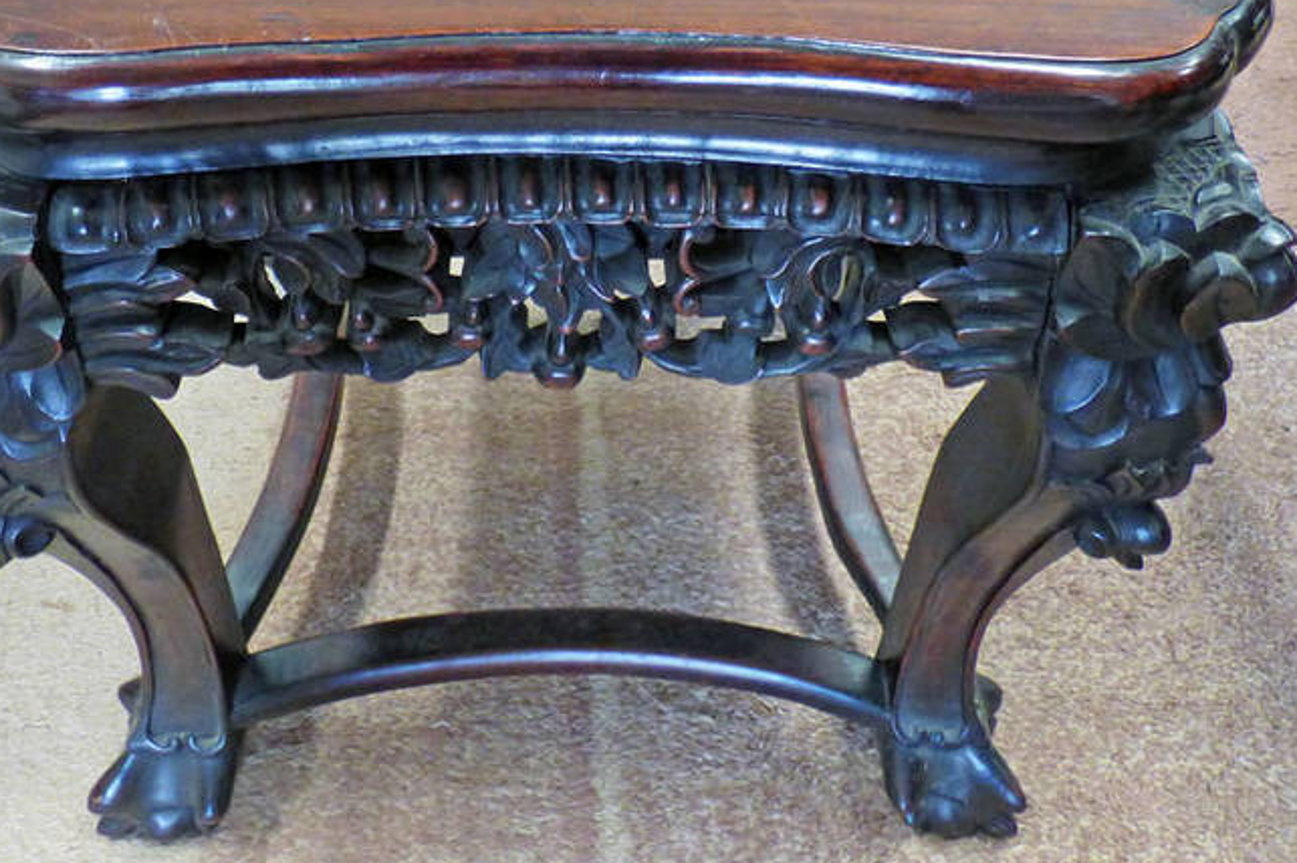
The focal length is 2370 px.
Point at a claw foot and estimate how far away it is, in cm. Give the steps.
Pixel: (951, 787)
Edge pixels: (882, 761), (1019, 811)
Apparent span = sqrt((1019 - 882)^2 + (811 - 761)^2) = 146 px
True span: about 5.6 cm
Depth = focal length * true span / apparent span = 2370 * 5.6 / 146 = 90.9 cm
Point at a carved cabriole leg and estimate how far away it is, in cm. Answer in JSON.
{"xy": [47, 448], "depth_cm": 76.3}
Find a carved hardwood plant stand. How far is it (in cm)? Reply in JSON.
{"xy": [559, 128], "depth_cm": 71.1}
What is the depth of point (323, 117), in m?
0.709
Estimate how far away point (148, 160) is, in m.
0.714
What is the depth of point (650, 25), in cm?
70.3
